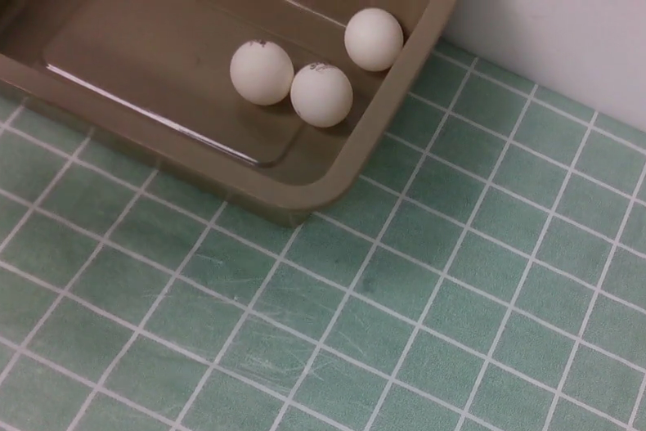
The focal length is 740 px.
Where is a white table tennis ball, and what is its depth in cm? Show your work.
Position in the image: (261, 64)
Edge pixels: (261, 40), (261, 105)
Size in the image = 105 - 40 = 65 px
True size ≈ 3.9 cm
Depth = focal length · true size / size in the image = 740 · 3.9 / 65 = 44.4 cm
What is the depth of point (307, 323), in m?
0.444
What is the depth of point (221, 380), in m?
0.424
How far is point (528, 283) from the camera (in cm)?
47.9
